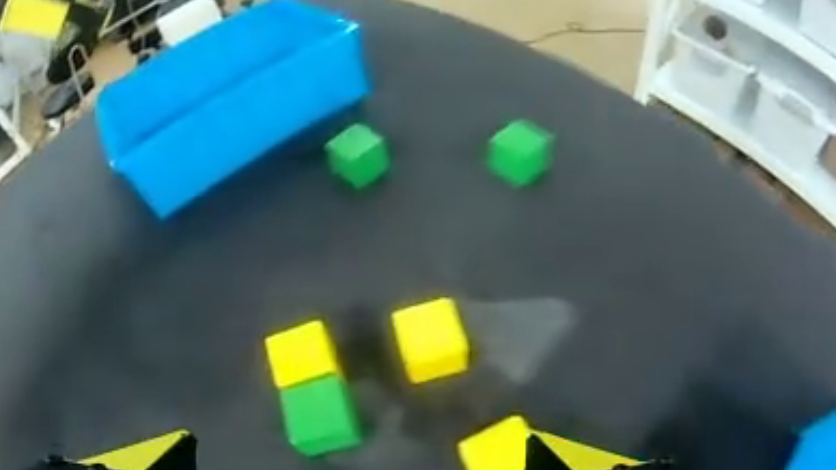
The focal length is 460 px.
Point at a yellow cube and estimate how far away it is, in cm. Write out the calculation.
Position in the image: (432, 337)
Opposite edges: (422, 305), (442, 376)
Apparent size = sqrt((442 - 422)^2 + (376 - 305)^2) = 74 px
True size: about 3.8 cm
Depth = focal length * true size / apparent size = 460 * 3.8 / 74 = 23.6 cm
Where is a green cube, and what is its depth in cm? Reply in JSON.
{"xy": [522, 145], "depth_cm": 28.6}
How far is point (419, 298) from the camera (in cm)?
26.8
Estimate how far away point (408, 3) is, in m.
0.501
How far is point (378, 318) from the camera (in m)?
0.266
